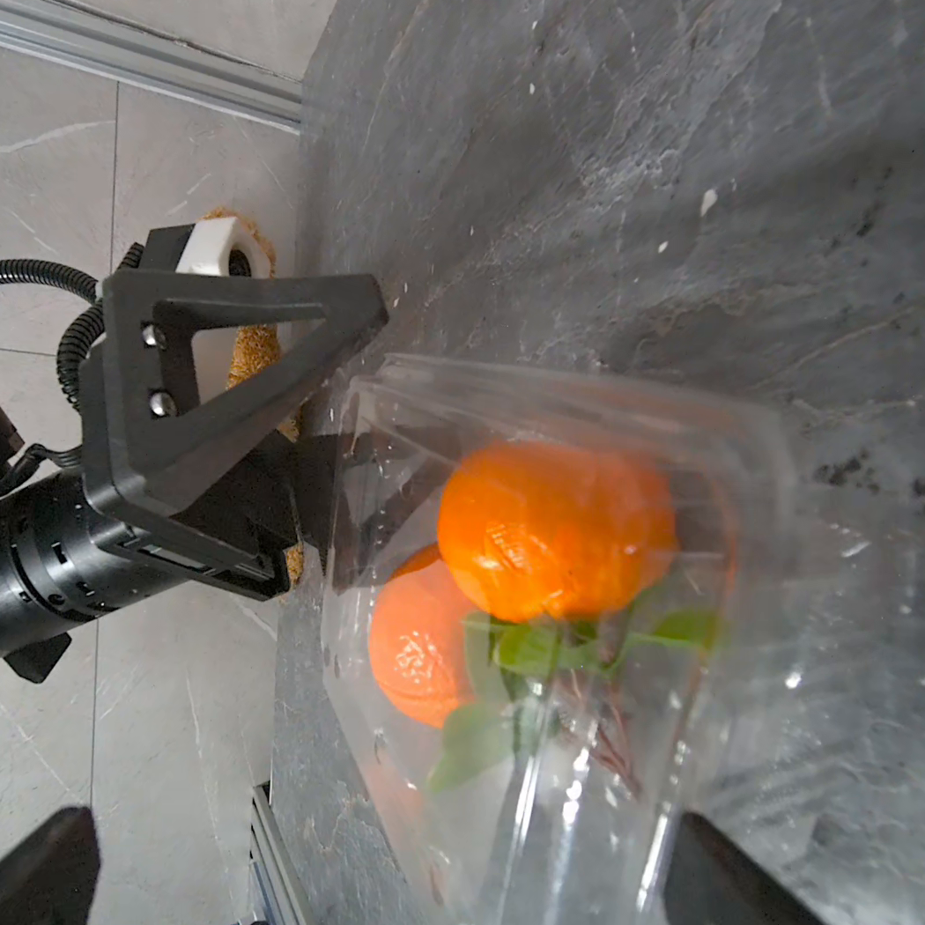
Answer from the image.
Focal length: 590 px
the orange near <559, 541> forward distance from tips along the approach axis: 66 millimetres.
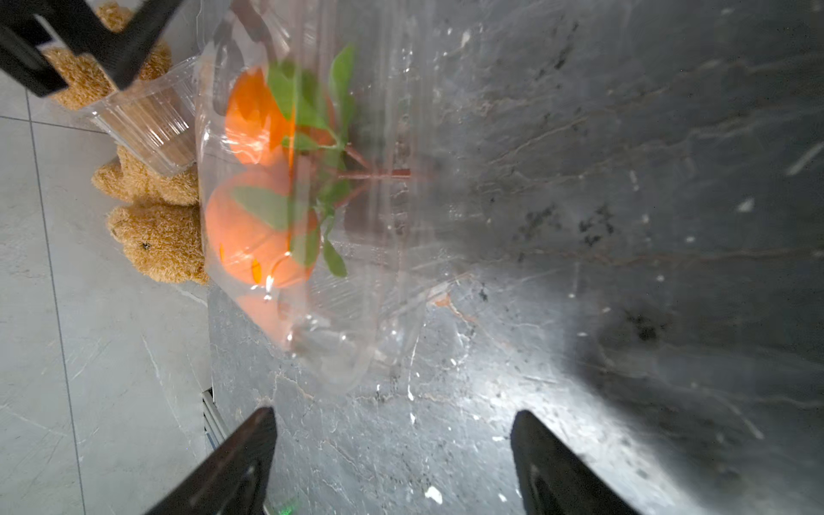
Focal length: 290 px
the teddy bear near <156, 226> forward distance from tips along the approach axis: 280 millimetres.
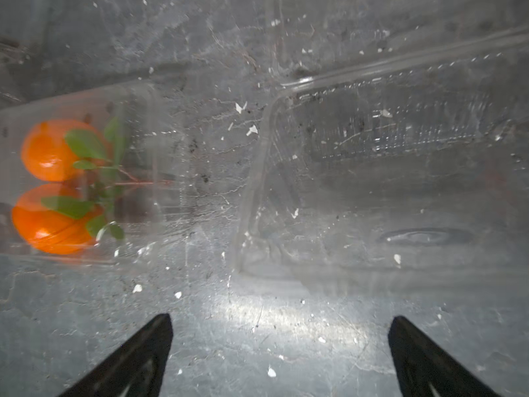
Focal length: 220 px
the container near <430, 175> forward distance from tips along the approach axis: 91 millimetres.
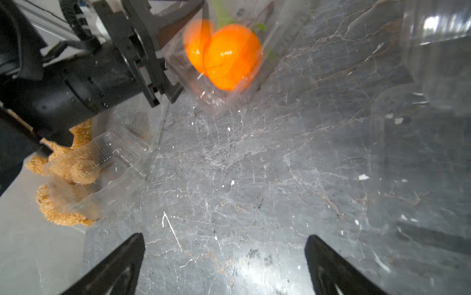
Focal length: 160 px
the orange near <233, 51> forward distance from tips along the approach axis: 117 millimetres.
